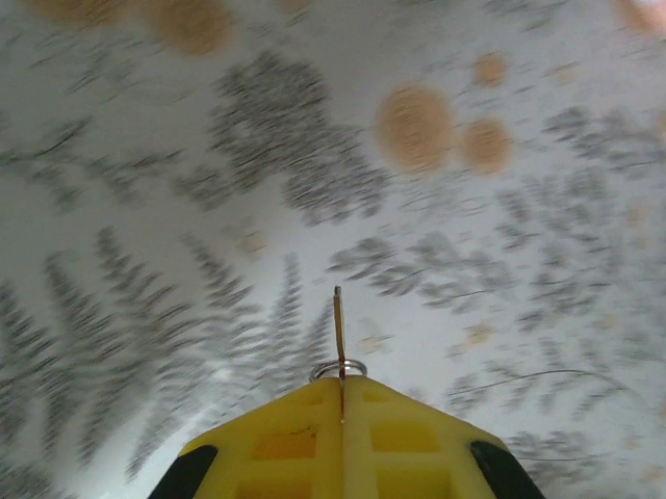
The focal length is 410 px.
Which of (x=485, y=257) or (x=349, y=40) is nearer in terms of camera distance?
(x=349, y=40)

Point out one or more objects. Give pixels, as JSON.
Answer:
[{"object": "thin wire ring", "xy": [334, 366]}, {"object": "key", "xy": [338, 325]}]

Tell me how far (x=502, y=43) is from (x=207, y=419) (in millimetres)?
228

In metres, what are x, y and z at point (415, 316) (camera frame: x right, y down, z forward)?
(0.039, 0.033, 0.201)

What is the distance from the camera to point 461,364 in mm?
213

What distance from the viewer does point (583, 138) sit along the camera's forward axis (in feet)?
0.752

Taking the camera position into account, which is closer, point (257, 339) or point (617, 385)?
point (257, 339)

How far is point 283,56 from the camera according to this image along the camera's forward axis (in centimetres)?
16.8

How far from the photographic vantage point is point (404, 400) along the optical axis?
3.08 inches

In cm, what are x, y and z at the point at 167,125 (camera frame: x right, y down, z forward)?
(-6.5, -4.8, 15.6)

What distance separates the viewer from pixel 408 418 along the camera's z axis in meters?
0.071

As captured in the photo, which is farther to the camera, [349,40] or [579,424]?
[579,424]

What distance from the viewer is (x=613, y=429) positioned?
259 millimetres

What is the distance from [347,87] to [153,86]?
79 millimetres

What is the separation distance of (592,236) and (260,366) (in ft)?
0.668

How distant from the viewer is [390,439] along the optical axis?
0.237 ft

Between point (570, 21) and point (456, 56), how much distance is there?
0.079m

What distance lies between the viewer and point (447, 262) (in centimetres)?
20.5
